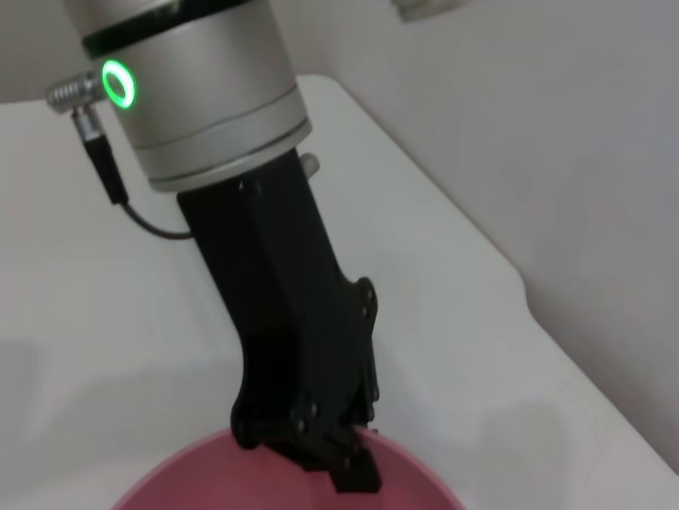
Question: which one is more distant the spot at pixel column 63, row 451 or the spot at pixel column 44, row 276
Answer: the spot at pixel column 44, row 276

Question: The spot at pixel column 145, row 439 vs the spot at pixel column 206, row 332: is the first one nearer the camera?
Answer: yes

Question: The spot at pixel column 110, row 462 is how far from the camera?
Answer: about 35.2 centimetres

Question: If you stretched a string from the spot at pixel column 131, row 406 straight to the spot at pixel column 145, row 439, how long would it be?
Answer: about 2.5 centimetres

Question: I want to know how far the spot at pixel column 206, row 332 is from the spot at pixel column 63, row 451.
Answer: about 11.3 centimetres

Question: depth of the spot at pixel column 131, row 406
Answer: about 38.0 centimetres

Question: What depth would a depth sensor at the camera report for the spot at pixel column 152, row 404?
Answer: about 38.4 centimetres

Question: In the actual world, the spot at pixel column 110, row 462 is how far from the spot at pixel column 44, row 276?
Answer: about 16.1 centimetres

